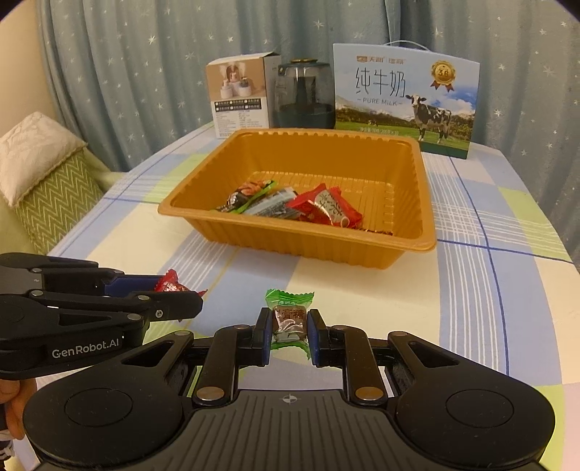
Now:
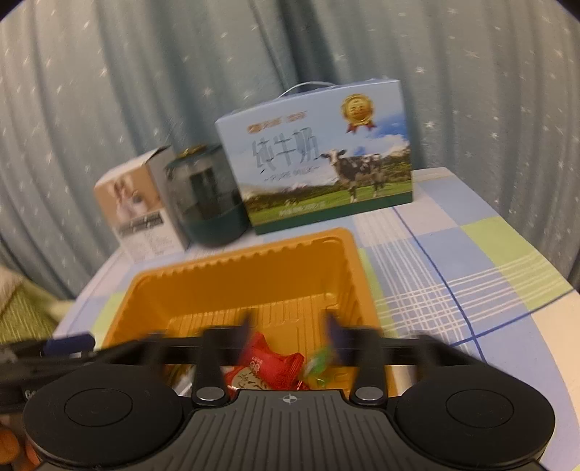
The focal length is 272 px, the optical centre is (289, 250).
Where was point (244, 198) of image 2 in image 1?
[336, 108]
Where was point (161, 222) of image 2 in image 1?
[259, 107]
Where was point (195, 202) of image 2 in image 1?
[294, 101]
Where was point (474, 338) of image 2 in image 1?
[488, 248]
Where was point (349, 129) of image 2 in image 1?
[432, 84]
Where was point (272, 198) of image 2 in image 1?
[359, 115]
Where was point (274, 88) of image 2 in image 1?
[380, 38]
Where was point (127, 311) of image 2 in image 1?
[226, 149]
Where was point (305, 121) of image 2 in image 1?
[401, 66]
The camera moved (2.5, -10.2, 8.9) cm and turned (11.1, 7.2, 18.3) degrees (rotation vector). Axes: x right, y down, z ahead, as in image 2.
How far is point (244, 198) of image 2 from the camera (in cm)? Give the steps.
In image 1: (336, 108)
Lens distortion: too large to triangulate
Estimated depth ~ 41.6 cm
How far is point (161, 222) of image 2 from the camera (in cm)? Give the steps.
In image 1: (259, 107)
Lens distortion: too large to triangulate
Estimated depth ~ 44.2 cm
